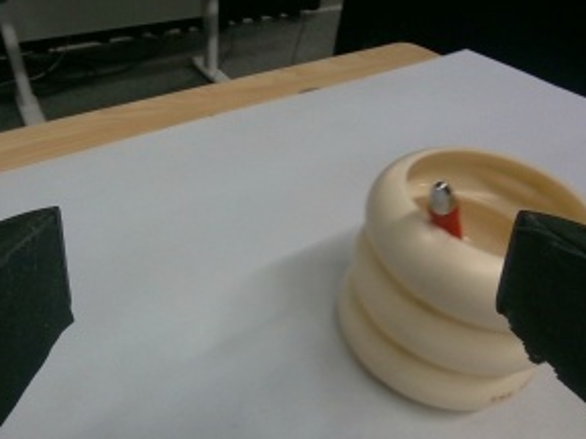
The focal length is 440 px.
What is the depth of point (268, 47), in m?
2.127
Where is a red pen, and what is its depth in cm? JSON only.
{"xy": [444, 207], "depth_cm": 17.0}
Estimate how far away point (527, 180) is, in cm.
22.1
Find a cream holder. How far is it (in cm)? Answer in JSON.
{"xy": [431, 339], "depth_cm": 18.7}
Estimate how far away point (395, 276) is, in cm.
18.8
